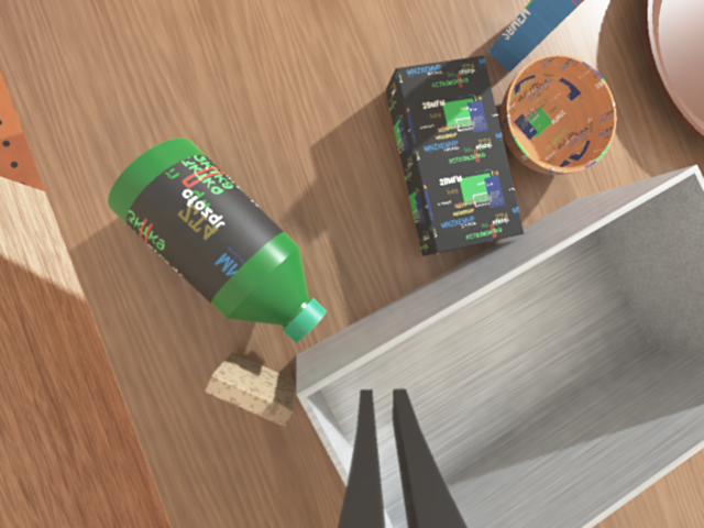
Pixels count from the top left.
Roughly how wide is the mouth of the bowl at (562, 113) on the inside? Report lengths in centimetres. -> 9
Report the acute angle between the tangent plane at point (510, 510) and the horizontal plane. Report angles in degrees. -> 90
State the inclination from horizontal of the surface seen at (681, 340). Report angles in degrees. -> 90
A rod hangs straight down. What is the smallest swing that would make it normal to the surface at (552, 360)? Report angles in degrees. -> 0
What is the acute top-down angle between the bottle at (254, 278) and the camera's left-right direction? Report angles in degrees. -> 44
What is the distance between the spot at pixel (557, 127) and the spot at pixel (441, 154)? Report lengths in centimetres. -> 13
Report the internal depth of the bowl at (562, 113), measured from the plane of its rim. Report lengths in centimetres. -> 3
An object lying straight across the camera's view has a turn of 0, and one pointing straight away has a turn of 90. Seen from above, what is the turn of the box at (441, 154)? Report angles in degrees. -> 77
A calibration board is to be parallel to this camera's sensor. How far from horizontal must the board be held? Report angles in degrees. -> 8
